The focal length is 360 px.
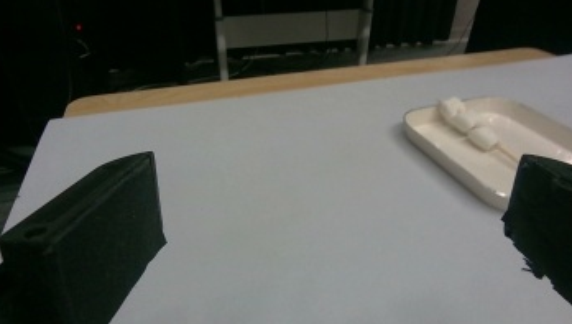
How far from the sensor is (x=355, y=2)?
75.63 inches

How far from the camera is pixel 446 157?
11.73 inches

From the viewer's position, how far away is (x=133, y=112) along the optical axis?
0.390 metres

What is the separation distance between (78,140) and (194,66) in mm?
1664

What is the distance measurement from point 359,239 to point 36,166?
0.909 ft

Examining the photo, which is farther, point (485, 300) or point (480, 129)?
point (480, 129)

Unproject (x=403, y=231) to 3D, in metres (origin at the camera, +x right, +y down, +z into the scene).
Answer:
(0.084, 0.049, 0.252)

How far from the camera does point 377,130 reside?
14.39 inches

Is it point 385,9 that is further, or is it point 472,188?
point 385,9

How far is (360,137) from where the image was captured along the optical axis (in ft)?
1.159

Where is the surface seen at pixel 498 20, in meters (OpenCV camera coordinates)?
(0.784, -0.521, 1.262)

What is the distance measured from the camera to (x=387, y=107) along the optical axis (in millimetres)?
407

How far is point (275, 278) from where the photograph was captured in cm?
22.0

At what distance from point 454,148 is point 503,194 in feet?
0.278

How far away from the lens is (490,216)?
0.264 metres

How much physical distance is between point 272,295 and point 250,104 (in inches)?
9.78

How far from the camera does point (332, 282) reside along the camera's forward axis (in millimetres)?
218

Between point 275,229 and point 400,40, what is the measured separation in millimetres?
2591

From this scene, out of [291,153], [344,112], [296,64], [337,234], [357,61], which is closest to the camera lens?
[337,234]

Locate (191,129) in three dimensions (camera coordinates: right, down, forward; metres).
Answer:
(-0.096, -0.033, 0.364)

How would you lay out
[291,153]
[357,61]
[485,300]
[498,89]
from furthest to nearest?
1. [357,61]
2. [498,89]
3. [291,153]
4. [485,300]

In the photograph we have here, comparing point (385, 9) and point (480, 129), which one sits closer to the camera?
point (480, 129)

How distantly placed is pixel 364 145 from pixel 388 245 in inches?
4.91
